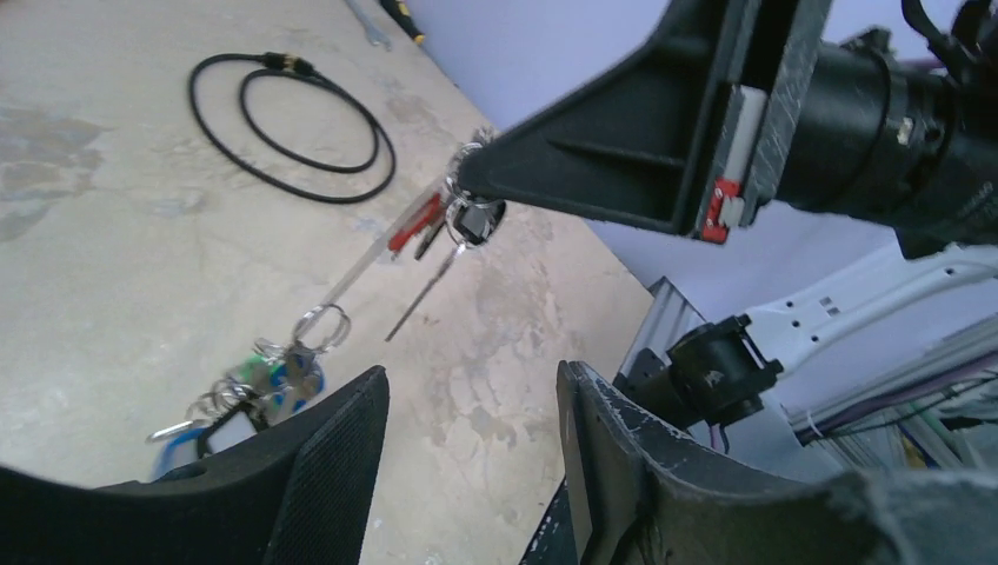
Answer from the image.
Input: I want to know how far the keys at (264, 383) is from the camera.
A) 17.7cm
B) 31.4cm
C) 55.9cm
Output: B)
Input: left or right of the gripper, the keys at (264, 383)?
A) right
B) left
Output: B)
